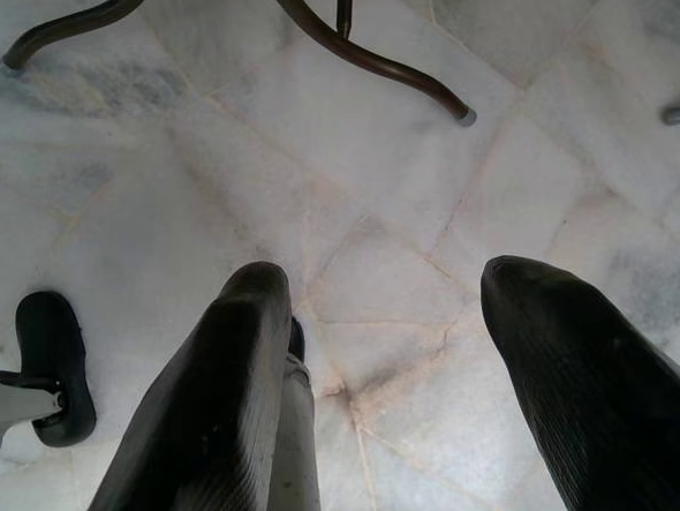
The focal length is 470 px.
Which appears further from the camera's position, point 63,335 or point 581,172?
point 581,172

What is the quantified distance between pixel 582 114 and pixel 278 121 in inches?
17.99

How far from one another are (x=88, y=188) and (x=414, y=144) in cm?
45.1

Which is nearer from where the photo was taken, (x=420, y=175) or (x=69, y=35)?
(x=69, y=35)

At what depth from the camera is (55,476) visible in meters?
0.605

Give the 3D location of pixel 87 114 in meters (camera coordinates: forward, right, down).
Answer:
(0.621, -0.343, -0.191)

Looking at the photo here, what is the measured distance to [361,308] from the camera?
64.2cm

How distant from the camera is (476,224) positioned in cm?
66.4

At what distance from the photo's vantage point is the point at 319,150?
2.127 ft

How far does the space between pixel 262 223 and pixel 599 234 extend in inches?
19.43

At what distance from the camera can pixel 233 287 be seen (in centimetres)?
8.3

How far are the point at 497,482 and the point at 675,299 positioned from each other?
0.380 meters

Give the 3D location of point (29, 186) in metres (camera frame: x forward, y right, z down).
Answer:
(0.609, -0.412, -0.092)

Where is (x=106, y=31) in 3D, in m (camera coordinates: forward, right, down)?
(0.630, -0.323, -0.310)

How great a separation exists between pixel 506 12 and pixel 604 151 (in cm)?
25.9

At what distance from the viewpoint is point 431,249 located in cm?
65.5

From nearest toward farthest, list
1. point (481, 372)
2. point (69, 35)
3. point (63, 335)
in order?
point (69, 35)
point (63, 335)
point (481, 372)

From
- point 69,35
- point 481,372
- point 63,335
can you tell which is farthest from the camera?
point 481,372

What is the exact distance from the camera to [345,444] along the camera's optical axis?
2.068 ft

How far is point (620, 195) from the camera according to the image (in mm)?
692

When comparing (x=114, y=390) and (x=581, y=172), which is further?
(x=581, y=172)

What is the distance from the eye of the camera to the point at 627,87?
70.8 cm

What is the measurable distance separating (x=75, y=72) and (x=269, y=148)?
28.2cm
